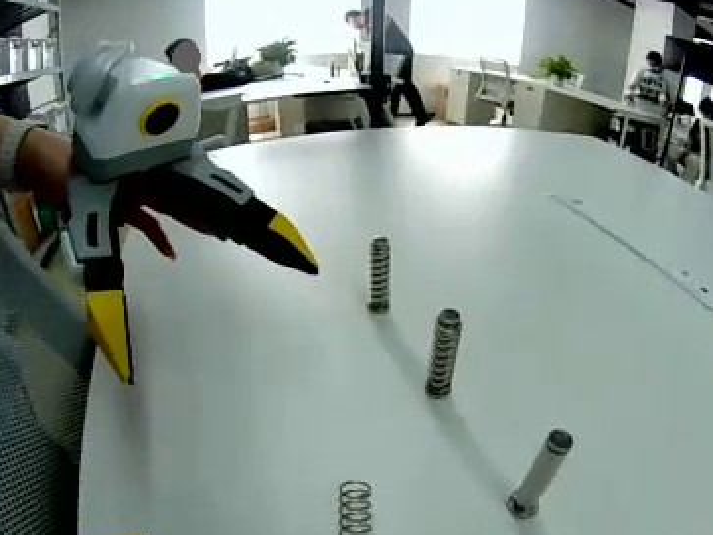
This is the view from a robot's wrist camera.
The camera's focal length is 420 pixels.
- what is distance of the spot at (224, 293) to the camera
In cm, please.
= 34.6
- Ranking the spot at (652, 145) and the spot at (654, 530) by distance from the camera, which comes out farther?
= spot at (652, 145)
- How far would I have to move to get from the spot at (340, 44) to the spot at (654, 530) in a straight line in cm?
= 466.2
